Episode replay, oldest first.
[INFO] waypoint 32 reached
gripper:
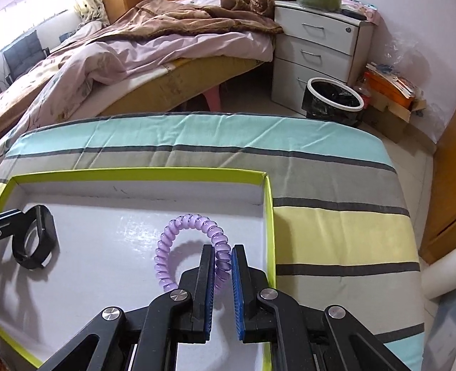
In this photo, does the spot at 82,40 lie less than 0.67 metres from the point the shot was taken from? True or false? False
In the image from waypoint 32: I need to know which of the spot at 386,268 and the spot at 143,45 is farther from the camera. the spot at 143,45
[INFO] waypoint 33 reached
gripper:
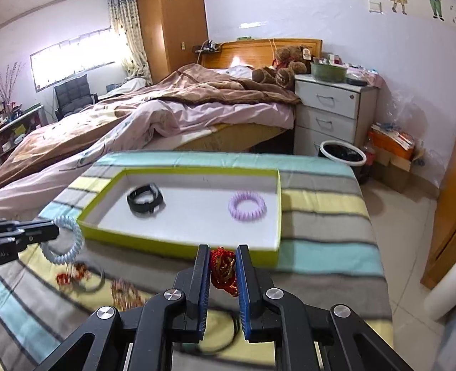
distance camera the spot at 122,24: 1.987 metres from the camera.
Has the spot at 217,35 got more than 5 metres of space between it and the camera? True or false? False
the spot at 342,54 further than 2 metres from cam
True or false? False
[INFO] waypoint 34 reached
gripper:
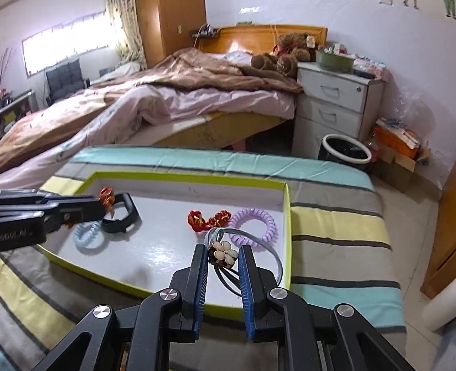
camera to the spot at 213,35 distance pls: Depth: 1.819 metres.
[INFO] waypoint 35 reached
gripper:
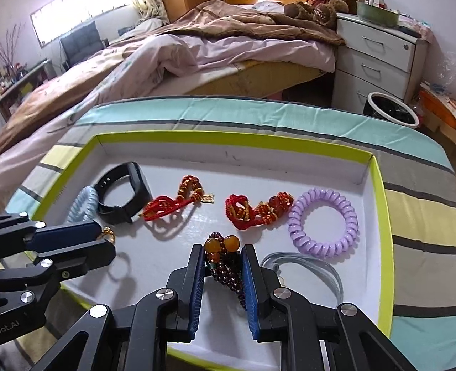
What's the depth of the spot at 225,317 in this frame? Maybe 0.112 metres.
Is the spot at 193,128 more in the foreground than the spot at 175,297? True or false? False
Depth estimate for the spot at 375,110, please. About 0.644 metres.
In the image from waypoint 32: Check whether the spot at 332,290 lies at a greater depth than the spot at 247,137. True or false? False
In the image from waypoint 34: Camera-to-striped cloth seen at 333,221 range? It's 0.235 metres away.
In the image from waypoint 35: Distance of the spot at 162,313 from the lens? Around 0.065 metres.
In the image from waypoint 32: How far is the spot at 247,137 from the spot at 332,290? Estimated: 0.149 metres.
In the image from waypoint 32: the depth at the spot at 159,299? The spot at 159,299 sits about 0.069 metres away.
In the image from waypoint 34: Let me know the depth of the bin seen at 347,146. Maybe 0.954 metres.
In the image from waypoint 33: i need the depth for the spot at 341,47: Close to 1.169 metres.
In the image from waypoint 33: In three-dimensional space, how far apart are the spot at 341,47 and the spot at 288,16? approx 0.542 metres
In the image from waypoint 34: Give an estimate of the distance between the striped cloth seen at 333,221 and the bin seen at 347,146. 0.885 metres
